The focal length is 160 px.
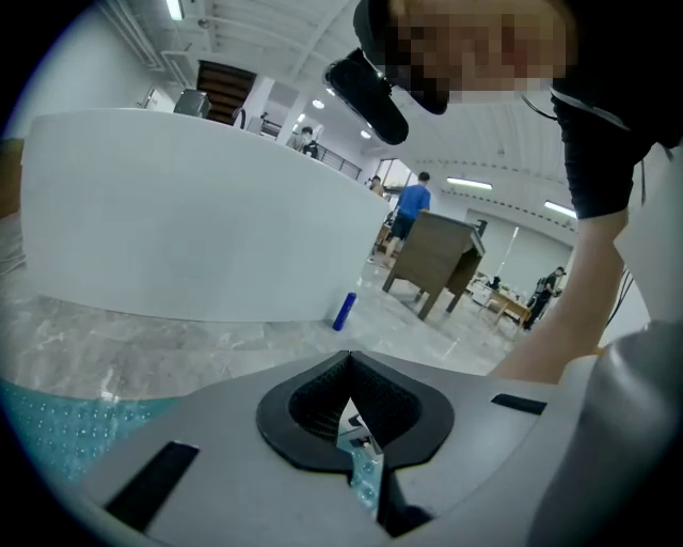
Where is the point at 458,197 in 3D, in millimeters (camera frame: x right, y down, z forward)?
(3951, -2596, 4633)

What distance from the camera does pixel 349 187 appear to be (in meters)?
0.490

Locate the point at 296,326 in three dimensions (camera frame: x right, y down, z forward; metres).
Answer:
(-0.186, 0.210, 0.590)

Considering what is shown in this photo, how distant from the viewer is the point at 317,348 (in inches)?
20.82

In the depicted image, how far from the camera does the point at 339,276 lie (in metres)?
0.648

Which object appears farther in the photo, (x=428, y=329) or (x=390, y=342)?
(x=428, y=329)

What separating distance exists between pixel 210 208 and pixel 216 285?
21.9 centimetres

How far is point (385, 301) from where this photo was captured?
1.199 metres

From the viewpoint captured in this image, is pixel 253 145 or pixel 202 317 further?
pixel 202 317

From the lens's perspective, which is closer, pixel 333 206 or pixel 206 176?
pixel 206 176

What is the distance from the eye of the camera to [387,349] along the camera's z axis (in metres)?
0.674

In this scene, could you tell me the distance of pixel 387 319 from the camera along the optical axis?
93.2 cm

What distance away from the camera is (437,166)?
376.7 centimetres

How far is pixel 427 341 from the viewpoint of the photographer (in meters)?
0.872

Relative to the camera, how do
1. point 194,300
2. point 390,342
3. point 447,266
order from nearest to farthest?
point 194,300, point 390,342, point 447,266

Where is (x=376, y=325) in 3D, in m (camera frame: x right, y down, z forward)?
(0.169, 0.285, 0.826)

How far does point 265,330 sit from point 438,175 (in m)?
5.939

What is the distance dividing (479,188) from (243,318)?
19.706ft

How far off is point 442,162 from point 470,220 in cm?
222.3

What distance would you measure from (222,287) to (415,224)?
4.312 ft

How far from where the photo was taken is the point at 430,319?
120.3 cm

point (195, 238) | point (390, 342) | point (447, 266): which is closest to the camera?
point (195, 238)

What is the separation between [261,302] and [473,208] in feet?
20.652
